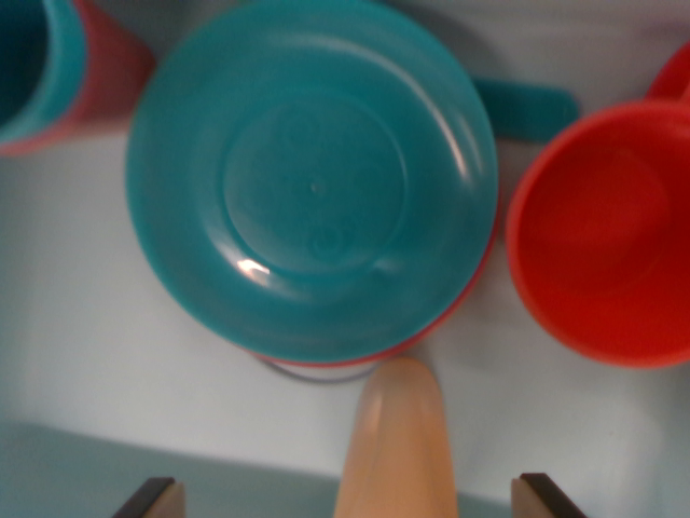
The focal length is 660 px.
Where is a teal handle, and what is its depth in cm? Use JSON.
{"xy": [525, 112], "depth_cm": 19.6}
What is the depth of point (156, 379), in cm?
22.0
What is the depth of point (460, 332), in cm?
21.0
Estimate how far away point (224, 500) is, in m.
0.224
